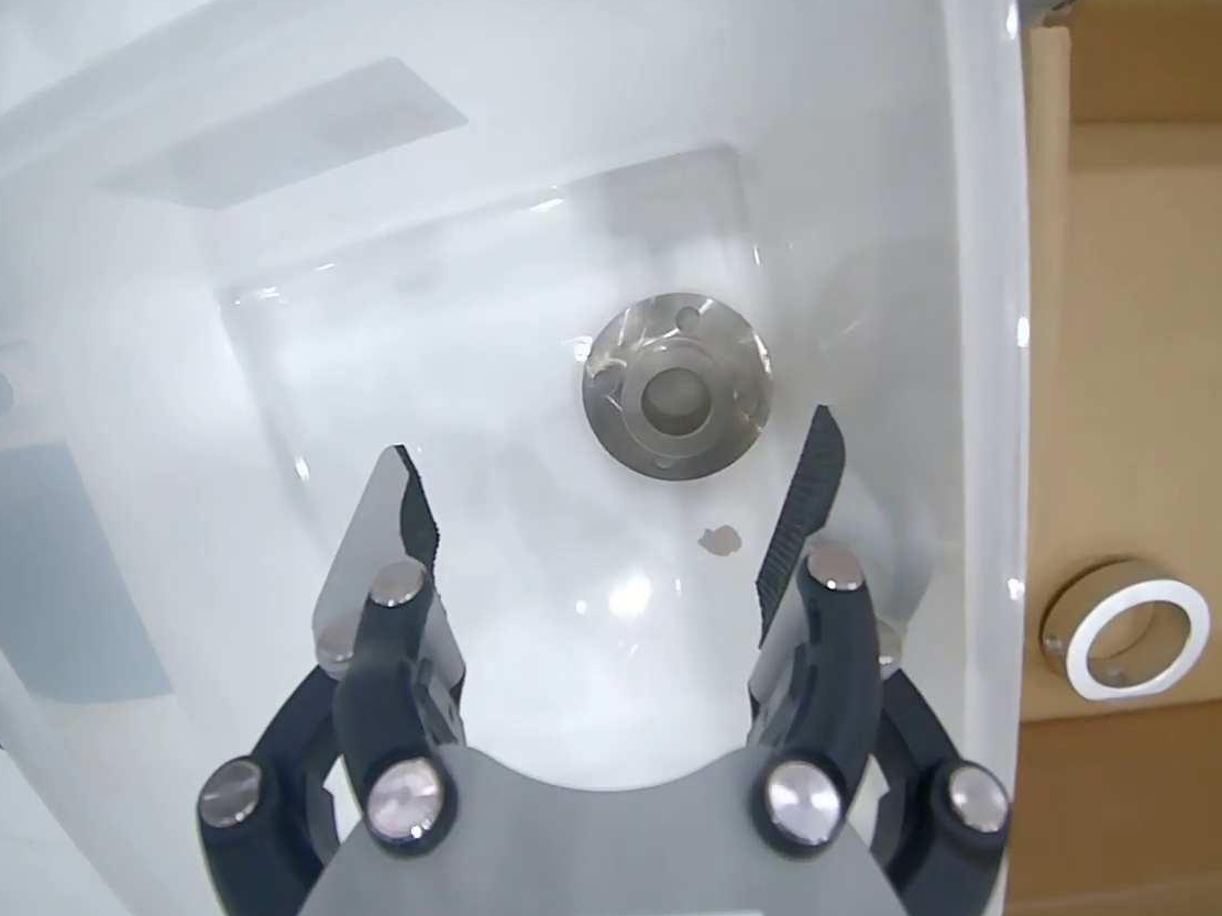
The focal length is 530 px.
In this image, the depth of the metal flange at (676, 395) is roughly 171 millimetres.
Edge to edge, the metal flange at (676, 395) spans 61 millimetres.
